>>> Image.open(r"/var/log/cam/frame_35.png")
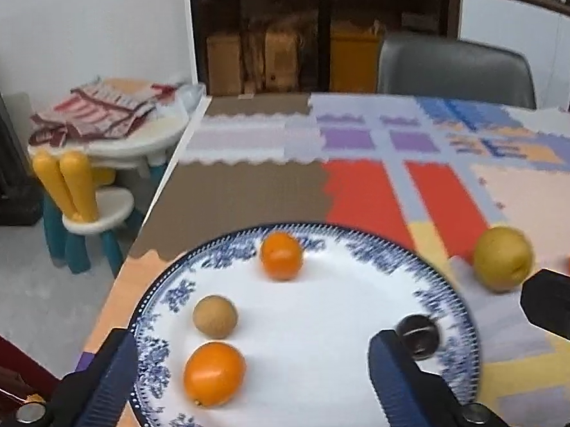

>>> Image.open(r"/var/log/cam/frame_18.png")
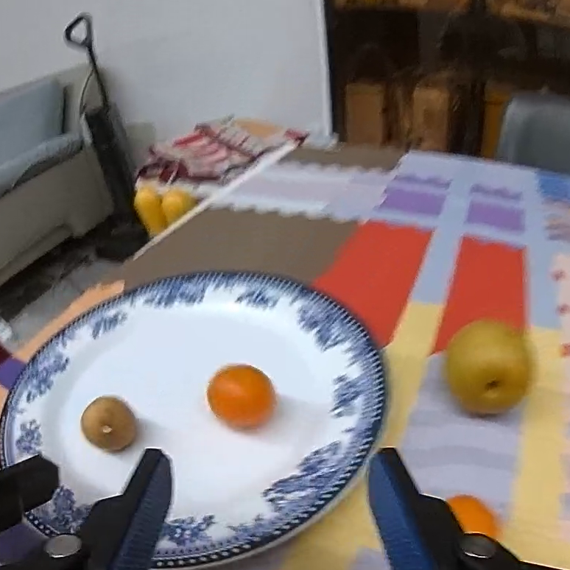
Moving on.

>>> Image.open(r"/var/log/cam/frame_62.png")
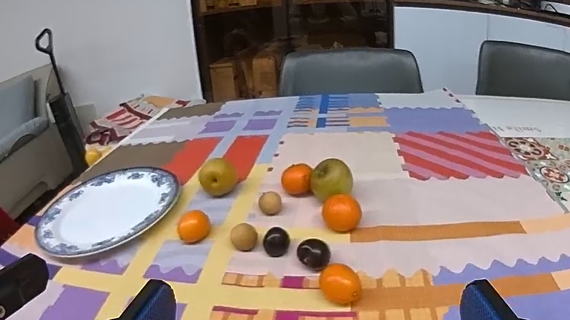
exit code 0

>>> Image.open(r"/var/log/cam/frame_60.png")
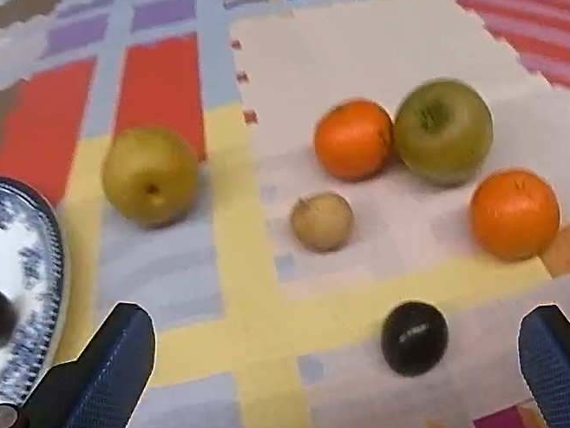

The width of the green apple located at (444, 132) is 5 cm.
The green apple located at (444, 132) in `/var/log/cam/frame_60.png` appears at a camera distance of 24 cm.
